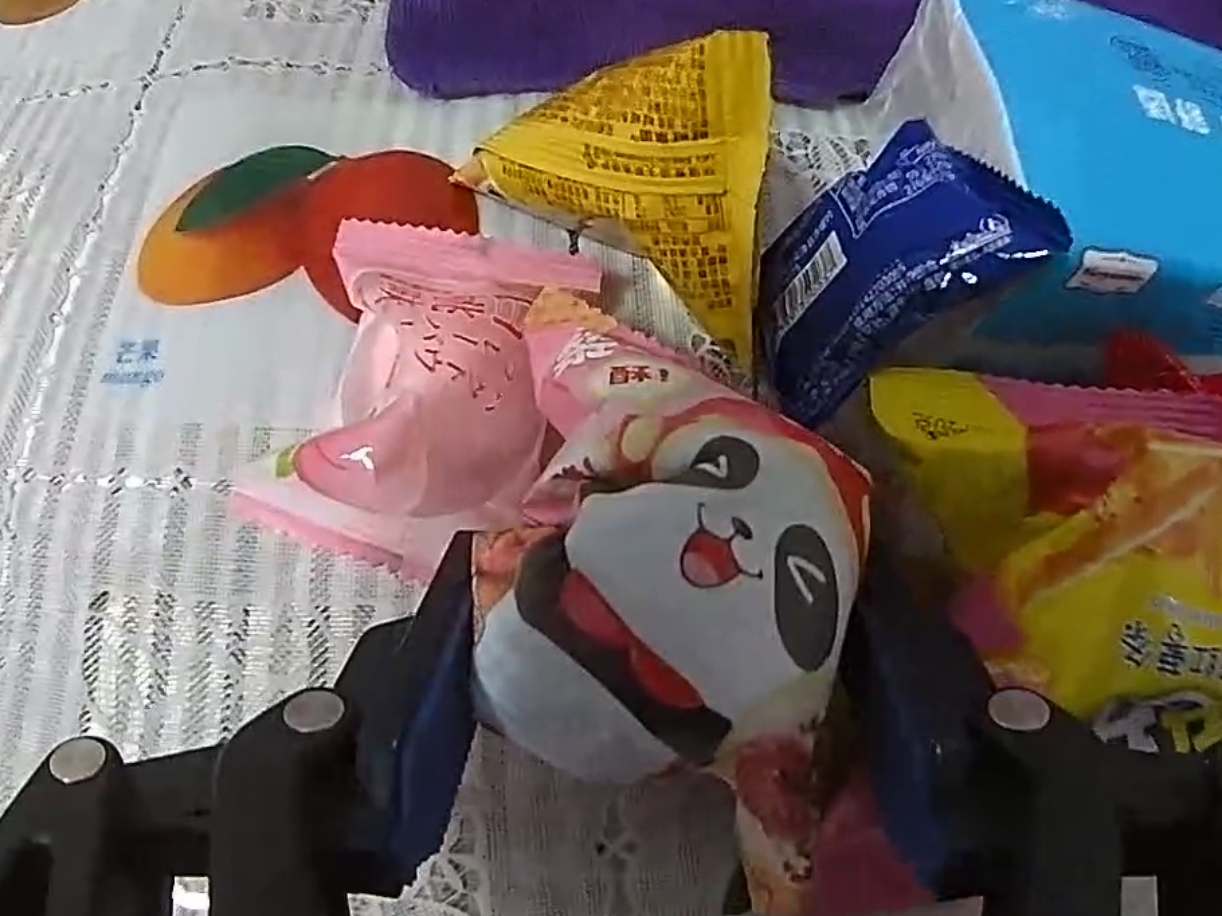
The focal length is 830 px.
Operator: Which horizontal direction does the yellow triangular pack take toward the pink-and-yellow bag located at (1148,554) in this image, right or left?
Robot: right
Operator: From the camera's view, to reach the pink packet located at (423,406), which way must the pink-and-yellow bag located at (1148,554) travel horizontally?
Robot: left
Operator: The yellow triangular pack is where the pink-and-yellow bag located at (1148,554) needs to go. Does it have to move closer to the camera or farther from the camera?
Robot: farther
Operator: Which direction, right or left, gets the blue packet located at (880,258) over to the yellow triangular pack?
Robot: left
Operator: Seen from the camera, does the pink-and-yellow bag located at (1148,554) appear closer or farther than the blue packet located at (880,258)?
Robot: closer
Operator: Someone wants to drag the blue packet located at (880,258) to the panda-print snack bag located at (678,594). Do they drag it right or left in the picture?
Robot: left
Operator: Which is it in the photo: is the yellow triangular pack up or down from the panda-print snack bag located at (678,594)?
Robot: up
